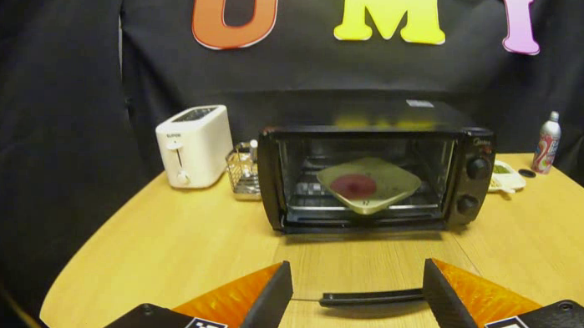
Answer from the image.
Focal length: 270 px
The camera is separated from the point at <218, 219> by 0.452 meters.
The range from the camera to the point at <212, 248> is 0.385 meters.
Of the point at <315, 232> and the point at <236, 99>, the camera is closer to the point at <315, 232>.
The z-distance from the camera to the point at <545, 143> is 0.409 meters.
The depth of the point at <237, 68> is 0.709 meters.
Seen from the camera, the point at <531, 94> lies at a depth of 0.567 meters.
